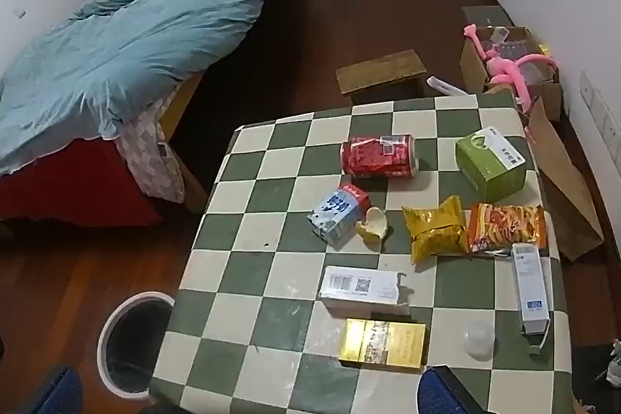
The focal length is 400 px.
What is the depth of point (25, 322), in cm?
149.3
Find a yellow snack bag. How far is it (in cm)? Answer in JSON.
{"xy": [434, 229], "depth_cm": 46.0}
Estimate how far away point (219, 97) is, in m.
1.77
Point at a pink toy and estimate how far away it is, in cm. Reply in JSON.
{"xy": [514, 66], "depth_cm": 86.6}
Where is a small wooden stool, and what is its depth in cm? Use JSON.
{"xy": [380, 73], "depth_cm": 108.5}
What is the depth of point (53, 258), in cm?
163.8
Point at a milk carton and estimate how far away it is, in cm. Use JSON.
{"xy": [338, 207], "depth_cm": 55.3}
